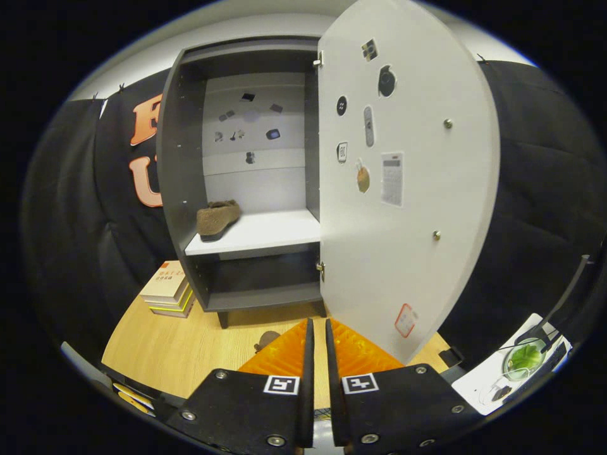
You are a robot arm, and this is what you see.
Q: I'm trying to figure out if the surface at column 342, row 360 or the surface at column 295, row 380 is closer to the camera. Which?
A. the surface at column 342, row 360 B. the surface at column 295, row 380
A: B
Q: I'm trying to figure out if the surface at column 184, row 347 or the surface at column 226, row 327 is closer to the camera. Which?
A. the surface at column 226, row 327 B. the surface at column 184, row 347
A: B
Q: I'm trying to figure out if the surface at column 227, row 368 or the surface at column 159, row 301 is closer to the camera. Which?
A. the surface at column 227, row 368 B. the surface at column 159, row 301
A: A
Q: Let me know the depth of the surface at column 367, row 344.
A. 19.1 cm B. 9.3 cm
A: B
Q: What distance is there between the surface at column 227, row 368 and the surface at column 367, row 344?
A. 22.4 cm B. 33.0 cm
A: B
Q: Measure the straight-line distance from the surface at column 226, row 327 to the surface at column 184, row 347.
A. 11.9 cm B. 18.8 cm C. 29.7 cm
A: A
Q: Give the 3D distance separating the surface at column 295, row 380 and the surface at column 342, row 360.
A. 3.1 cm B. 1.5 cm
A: A
